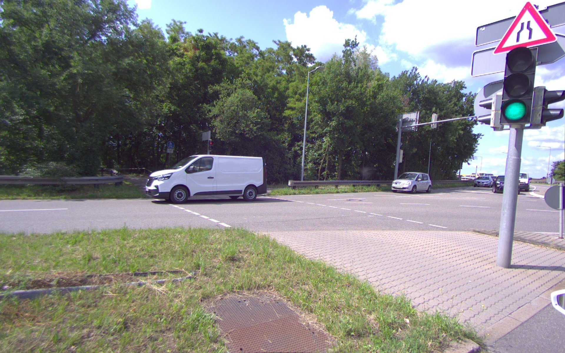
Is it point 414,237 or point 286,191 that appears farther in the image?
point 286,191

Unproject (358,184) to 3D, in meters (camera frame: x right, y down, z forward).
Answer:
(5.66, 0.47, 22.24)

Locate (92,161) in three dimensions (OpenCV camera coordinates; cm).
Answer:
(-973, -84, 1470)

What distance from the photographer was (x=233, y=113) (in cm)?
2007

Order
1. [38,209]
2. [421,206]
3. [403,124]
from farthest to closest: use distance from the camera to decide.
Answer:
[403,124]
[421,206]
[38,209]

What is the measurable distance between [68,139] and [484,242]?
16.7 m

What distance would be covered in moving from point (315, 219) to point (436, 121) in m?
26.3

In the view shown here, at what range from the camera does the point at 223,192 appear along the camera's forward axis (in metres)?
12.2

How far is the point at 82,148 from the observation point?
45.9ft

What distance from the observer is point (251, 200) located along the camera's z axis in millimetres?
12646

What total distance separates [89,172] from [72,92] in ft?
12.5

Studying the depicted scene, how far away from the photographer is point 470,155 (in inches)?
1940

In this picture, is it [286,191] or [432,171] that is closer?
[286,191]

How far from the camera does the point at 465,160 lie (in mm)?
50634

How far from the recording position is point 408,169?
118 ft

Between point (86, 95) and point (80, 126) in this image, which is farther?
point (86, 95)

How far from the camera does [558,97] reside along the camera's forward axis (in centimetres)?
443

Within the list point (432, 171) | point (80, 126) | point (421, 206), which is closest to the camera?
point (421, 206)

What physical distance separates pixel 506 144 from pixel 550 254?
2647mm

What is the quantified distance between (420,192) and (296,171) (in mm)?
9576

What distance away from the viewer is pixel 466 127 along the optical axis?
39180 millimetres

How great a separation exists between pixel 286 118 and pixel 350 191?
1799 cm

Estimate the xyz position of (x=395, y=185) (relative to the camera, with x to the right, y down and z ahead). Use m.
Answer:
(8.64, 0.52, 22.50)
